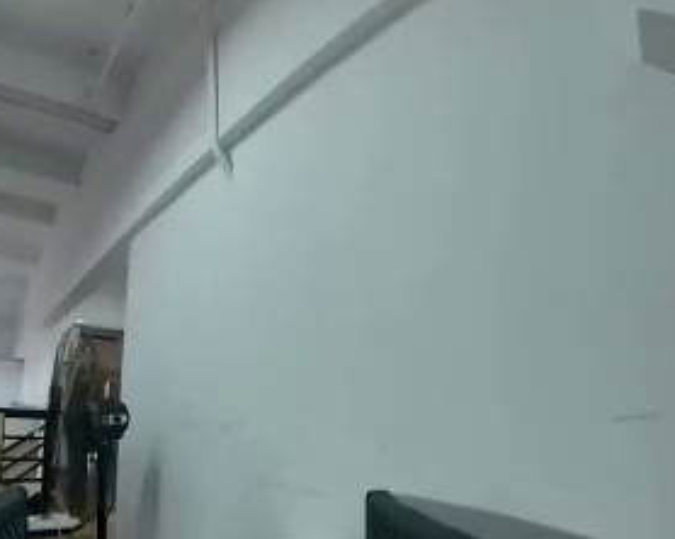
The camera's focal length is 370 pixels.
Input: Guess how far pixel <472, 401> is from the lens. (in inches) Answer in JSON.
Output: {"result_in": 29.0}
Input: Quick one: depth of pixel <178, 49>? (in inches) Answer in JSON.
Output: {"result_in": 81.1}
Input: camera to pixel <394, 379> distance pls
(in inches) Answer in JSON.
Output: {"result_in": 33.4}
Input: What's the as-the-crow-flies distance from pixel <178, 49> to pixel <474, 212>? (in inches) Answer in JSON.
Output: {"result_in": 85.3}
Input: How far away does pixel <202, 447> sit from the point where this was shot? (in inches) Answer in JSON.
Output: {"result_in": 46.7}
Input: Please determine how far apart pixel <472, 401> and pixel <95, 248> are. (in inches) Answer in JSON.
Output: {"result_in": 106.1}
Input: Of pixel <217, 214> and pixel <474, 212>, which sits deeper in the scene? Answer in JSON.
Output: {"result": "pixel <217, 214>"}
